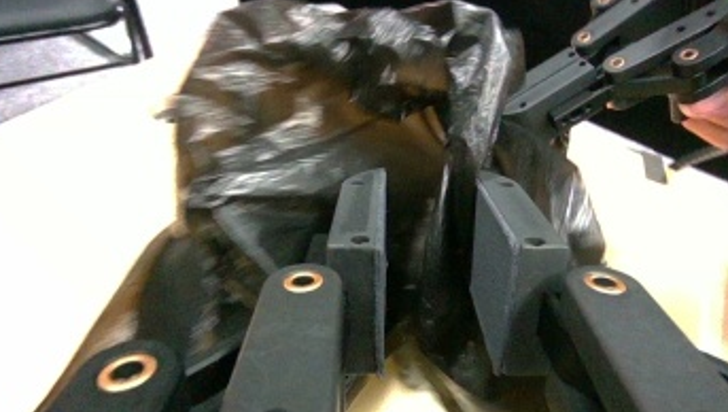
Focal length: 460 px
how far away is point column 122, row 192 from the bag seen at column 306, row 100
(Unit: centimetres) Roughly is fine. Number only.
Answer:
29
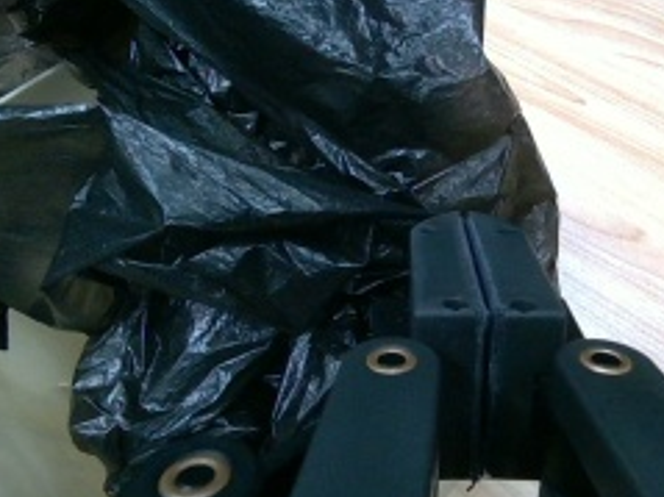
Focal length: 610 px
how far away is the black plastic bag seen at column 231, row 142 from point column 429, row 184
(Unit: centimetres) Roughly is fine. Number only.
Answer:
5
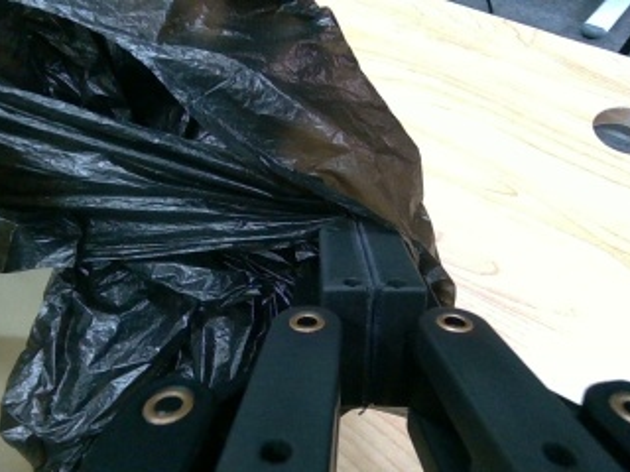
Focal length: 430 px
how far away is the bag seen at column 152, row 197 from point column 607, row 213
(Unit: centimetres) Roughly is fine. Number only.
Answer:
30
